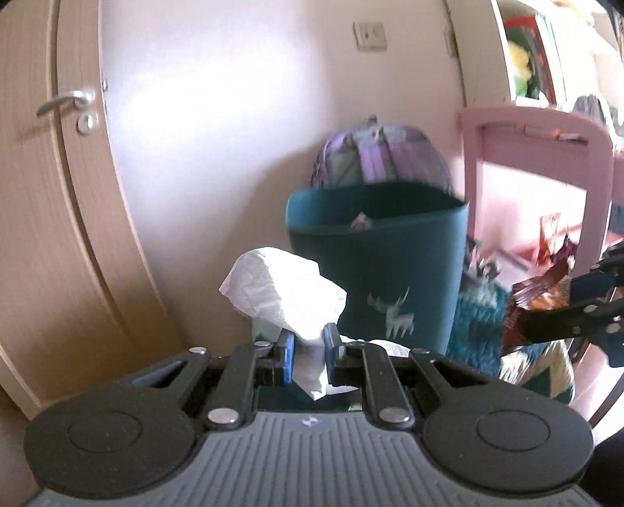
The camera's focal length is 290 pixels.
<question>is the spot located at column 284, row 296 behind point column 289, row 153 depth-wise
Return a boolean.</question>
<answer>False</answer>
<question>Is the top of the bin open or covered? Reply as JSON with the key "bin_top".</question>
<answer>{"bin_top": "open"}</answer>
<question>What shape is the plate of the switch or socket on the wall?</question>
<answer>Roughly square</answer>
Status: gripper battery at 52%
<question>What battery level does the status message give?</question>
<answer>52%</answer>
<question>From where the camera sits, does point column 494, row 110 lie nearer than point column 526, row 266? Return a boolean.</question>
<answer>True</answer>
<question>What's the camera depth reading for point column 510, row 362? I need it in millimetres. Leave out the unit.</question>
<answer>410</answer>
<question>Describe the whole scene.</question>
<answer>A gripper is holding a crumpled white piece of paper or tissue in front of a dark teal bin with a pale deer design on it. Behind the bin are a grey and purple bag and a plain light wall, with a wooden door on the left. On the right are a pink chair, some shelves and part of another mechanical device, along with a shiny brown wrapper.</answer>
<question>Now find how far point column 510, row 362 is from the spot located at column 284, row 296. I need it in millimetres. Leave out the unit.</question>
<answer>496</answer>
